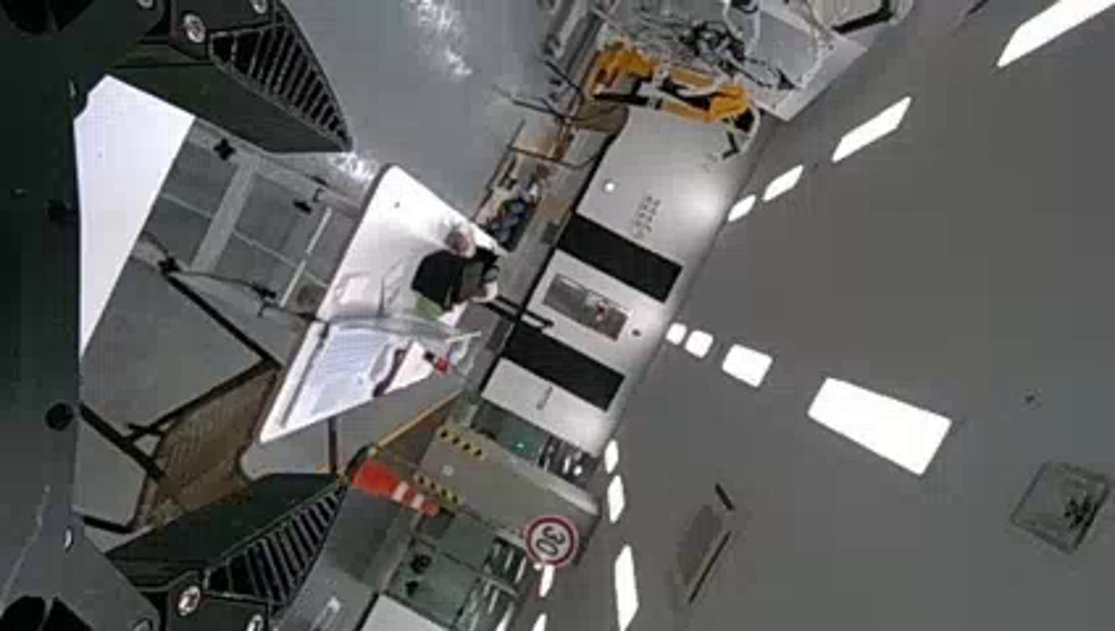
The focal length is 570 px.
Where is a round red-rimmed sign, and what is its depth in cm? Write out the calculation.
Pixel: (550, 542)
Endpoints: (524, 541), (577, 541)
Size in the image = 577 − 524 = 53 px
Real size ≈ 46.8 cm
Distance from the camera = focal length × real size ÷ size in the image = 570 × 46.8 ÷ 53 = 503.3 cm
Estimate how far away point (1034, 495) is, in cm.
182.3
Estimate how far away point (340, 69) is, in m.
2.090
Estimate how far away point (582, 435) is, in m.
9.692
